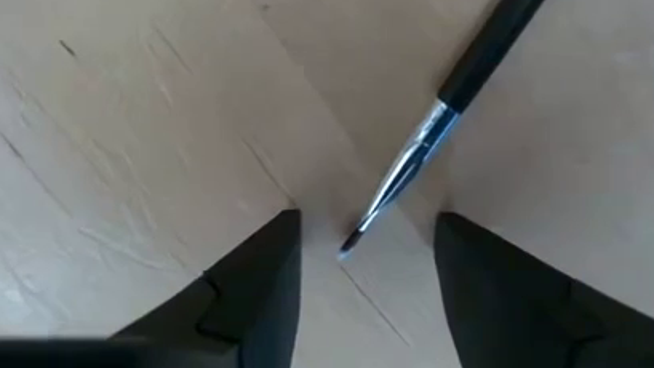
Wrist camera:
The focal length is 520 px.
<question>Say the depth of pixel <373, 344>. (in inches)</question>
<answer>4.6</answer>
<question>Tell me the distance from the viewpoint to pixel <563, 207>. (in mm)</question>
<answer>103</answer>
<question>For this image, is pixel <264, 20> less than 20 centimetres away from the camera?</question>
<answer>Yes</answer>
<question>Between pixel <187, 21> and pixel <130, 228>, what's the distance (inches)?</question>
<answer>1.7</answer>
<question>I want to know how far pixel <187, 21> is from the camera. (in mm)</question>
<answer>91</answer>
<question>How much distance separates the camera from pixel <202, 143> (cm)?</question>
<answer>10.0</answer>
